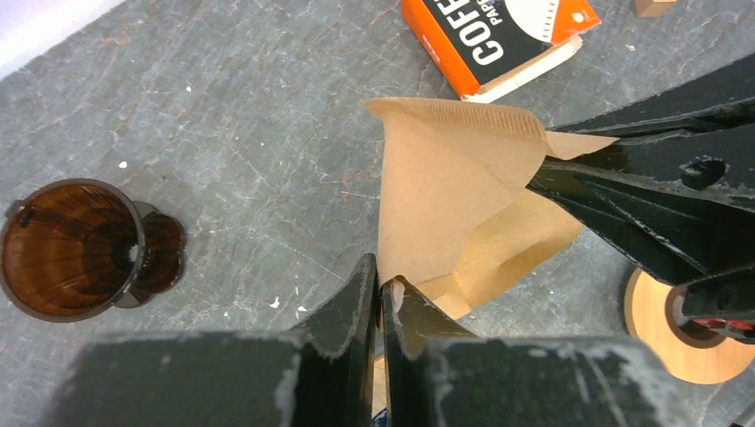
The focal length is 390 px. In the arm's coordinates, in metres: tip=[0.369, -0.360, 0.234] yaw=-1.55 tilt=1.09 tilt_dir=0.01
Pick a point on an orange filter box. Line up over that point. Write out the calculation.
Orange filter box: at (494, 42)
Going straight down, the gripper lands at: (378, 282)
Offset right in the image: about 0.104 m
Offset up in the image: about 0.207 m
Image right, in the arm's axes = (cos(yaw), sin(yaw)) = (cos(-1.55), sin(-1.55)) = (0.021, -1.000)
Image up, in the arm's axes = (-sin(yaw), cos(yaw)) = (1.000, 0.021)
Move = offset right * image right + offset up * image up = 0.104 * (0.021, -1.000) + 0.207 * (1.000, 0.021) = (0.209, -0.100) m
Target = tip + move = (0.369, -0.360) + (0.209, -0.100) = (0.578, -0.460) m
Length of the move = sqrt(0.209^2 + (-0.100)^2) = 0.232 m
Lined up to begin with (within 0.02 m)? 0.232 >= 0.02, so no
